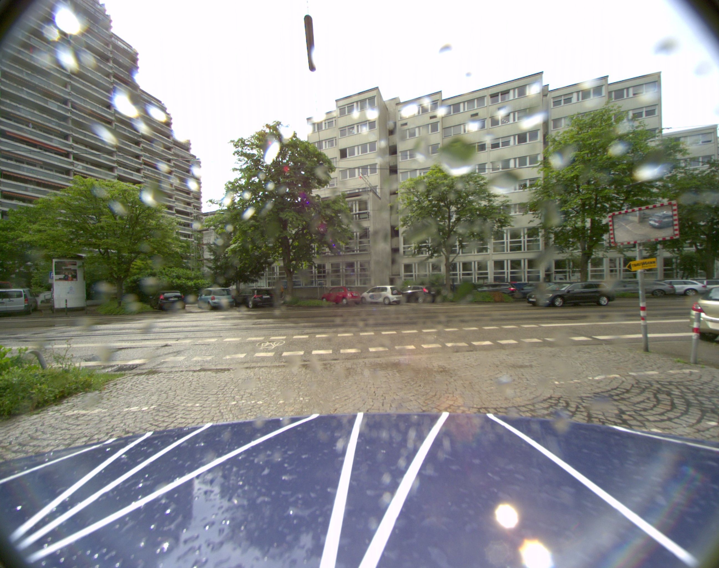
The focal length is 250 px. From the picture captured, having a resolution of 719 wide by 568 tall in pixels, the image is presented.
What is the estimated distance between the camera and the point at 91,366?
6061mm

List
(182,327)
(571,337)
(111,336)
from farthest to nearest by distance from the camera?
(182,327), (111,336), (571,337)

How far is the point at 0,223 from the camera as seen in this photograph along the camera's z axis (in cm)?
2866

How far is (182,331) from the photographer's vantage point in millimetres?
9975

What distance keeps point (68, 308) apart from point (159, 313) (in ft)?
25.7

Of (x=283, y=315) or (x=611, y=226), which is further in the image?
(x=283, y=315)

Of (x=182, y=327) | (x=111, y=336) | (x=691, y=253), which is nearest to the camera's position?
(x=111, y=336)

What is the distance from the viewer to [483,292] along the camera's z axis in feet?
66.7

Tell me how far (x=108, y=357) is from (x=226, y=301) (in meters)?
11.9

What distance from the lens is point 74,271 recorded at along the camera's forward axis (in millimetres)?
18698

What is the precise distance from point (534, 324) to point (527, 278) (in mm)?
24265

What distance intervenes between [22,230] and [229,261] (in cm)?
2768

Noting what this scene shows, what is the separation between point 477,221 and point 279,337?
1825 centimetres

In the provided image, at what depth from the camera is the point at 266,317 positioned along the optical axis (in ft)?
44.5

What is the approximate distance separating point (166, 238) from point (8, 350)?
14.9 metres

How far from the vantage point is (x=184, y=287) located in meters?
23.9

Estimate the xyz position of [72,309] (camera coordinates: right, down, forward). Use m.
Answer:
(-21.28, 1.67, 18.62)

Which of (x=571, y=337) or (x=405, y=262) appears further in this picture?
(x=405, y=262)

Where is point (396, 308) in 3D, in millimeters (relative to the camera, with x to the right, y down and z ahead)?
(2445, 1469, 17196)

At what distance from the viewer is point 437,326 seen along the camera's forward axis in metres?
9.91

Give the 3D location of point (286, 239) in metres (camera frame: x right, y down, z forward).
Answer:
(-6.11, -3.87, 20.76)

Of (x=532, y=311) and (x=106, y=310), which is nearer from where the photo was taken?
(x=532, y=311)

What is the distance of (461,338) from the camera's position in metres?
7.98
